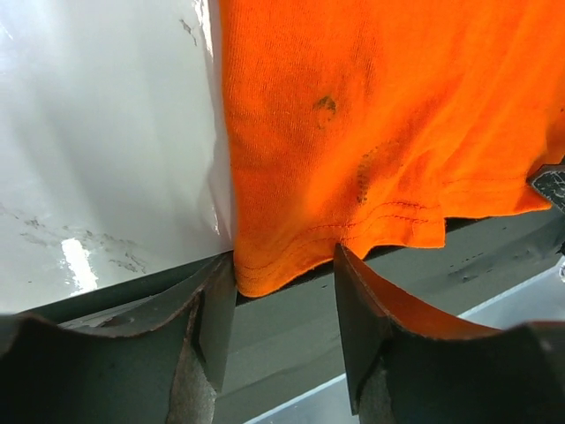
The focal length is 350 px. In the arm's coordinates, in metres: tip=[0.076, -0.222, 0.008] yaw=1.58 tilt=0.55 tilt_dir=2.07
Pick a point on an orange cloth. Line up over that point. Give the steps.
Orange cloth: pixel (383, 119)
Going straight down, the gripper lands at: (283, 256)
Error right in the picture ≈ 0.040 m
Error up in the picture ≈ 0.056 m
Picture right, in the arm's axes = (cos(yaw), sin(yaw)) = (cos(1.58), sin(1.58)) = (-0.009, 1.000)
Picture up, in the arm's axes = (-sin(yaw), cos(yaw)) = (-1.000, -0.009)
Move = error right · picture right + error up · picture up = 0.040 · (-0.009, 1.000) + 0.056 · (-1.000, -0.009) = (-0.056, 0.039) m
New position = tip + move = (0.076, -0.222) + (-0.056, 0.039) = (0.020, -0.183) m
Distance to move = √((-0.056)² + 0.039²) = 0.068 m
Lined up before moving (within 0.02 m)? 0.068 ≥ 0.02, so no
